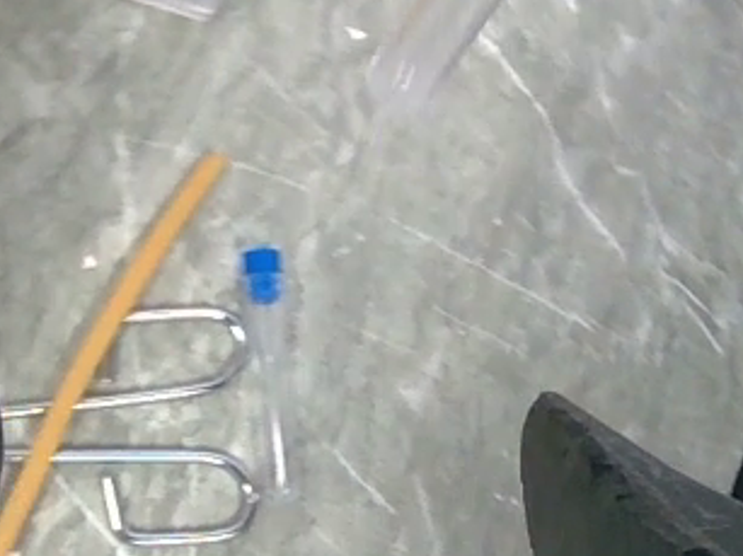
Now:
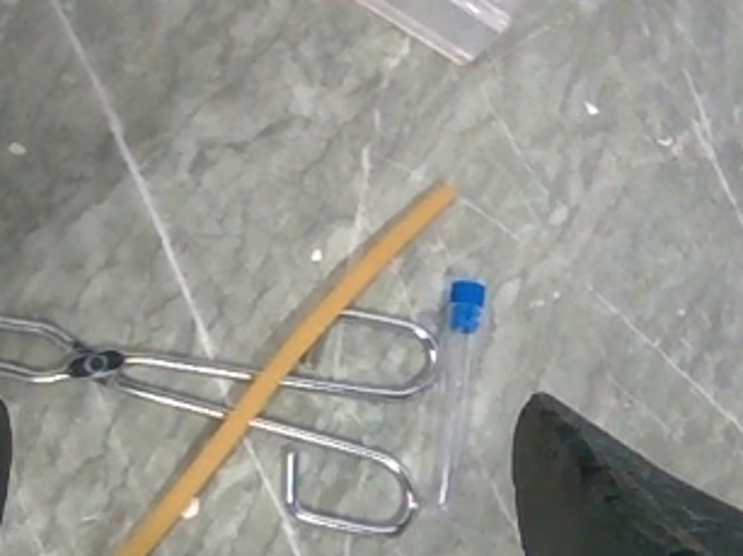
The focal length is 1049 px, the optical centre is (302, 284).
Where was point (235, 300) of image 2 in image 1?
[11, 332]
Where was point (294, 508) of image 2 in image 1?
[125, 534]
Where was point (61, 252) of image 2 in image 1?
out of view
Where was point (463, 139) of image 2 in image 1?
[223, 99]
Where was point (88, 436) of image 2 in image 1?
out of view
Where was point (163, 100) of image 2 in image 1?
out of view
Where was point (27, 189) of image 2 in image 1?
out of view
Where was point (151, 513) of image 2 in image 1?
out of view
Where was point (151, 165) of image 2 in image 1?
out of view
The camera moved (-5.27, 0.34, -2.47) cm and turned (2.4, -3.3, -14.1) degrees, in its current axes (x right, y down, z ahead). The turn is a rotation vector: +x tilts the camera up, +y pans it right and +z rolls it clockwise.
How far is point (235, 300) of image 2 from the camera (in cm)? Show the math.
In image 1: (11, 332)
Lens distortion: small
With the camera's turn undone = (11, 332) rotated by (-2.4, 3.3, 14.1) degrees = (66, 311)
Disparity in x = 66 - 235 = -169 px
Pixels from centre = 66 - 302 = -236 px
Depth = (focal length · move right - pixels from centre · move ahead) / disparity = (1049 · (-5.27) - (-236) · (-2.47)) / (-169) = (-5528.23 - 582.92) / (-169) = -6111.15 / (-169) = 36.2 cm
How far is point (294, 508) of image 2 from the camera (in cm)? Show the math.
In image 1: (125, 534)
Lens distortion: small
With the camera's turn undone = (125, 534) rotated by (-2.4, 3.3, 14.1) degrees = (124, 534)
Disparity in x = 124 - 294 = -170 px
Pixels from centre = 124 - 302 = -178 px
Depth = (focal length · move right - pixels from centre · move ahead) / disparity = (1049 · (-5.27) - (-178) · (-2.47)) / (-170) = (-5528.23 - 439.66) / (-170) = -5967.89 / (-170) = 35.1 cm
